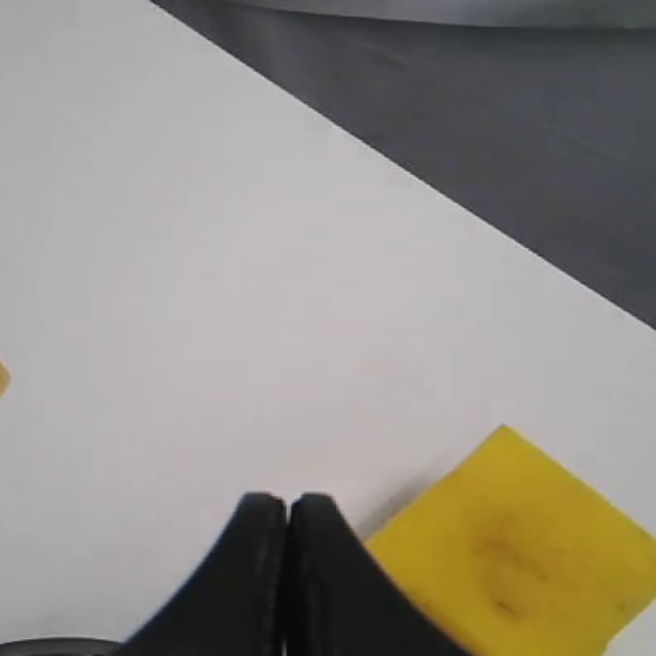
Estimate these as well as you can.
How far does the TCP still need to travel forward to reach the level of the yellow sponge?
a: 34 cm
b: 23 cm
c: 51 cm
b: 23 cm
How far must the arm move sideways so the gripper is aligned with the yellow sponge?
a: 11 cm to the right
b: 11 cm to the left
a: 11 cm to the right
